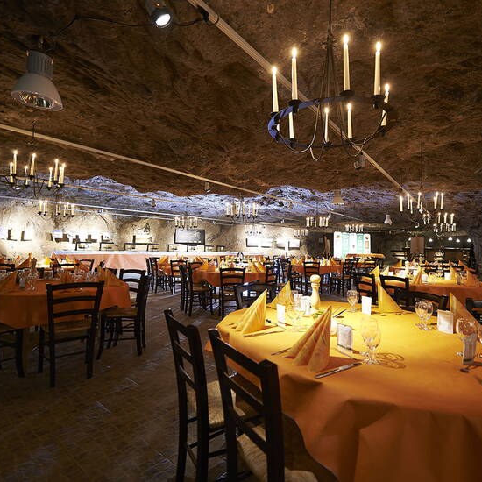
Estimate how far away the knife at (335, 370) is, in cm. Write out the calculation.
Edge pixels: (314, 377), (361, 362)
Real size across the line of sight ~ 22.8 cm
Apparent size = sqrt((361 - 314)**2 + (377 - 362)**2) = 49 px
Focal length ~ 310 px
Depth = focal length * real size / apparent size = 310 * 22.8 / 49 = 144.2 cm
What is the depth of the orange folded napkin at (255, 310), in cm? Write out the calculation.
Edge pixels: (267, 295), (235, 328)
Real size across the line of sight ~ 31.7 cm
Apparent size = sqrt((267 - 235)**2 + (328 - 295)**2) = 46 px
Depth = focal length * real size / apparent size = 310 * 31.7 / 46 = 213.6 cm
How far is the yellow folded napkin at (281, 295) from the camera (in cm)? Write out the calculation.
Edge pixels: (289, 282), (270, 306)
Real size across the line of sight ~ 27.1 cm
Apparent size = sqrt((289 - 270)**2 + (306 - 282)**2) = 31 px
Depth = focal length * real size / apparent size = 310 * 27.1 / 31 = 271.0 cm
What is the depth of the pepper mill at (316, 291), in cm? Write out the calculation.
Edge pixels: (315, 274), (315, 309)
Real size across the line of sight ~ 31.9 cm
Apparent size = 309 - 274 = 35 px
Depth = focal length * real size / apparent size = 310 * 31.9 / 35 = 282.5 cm
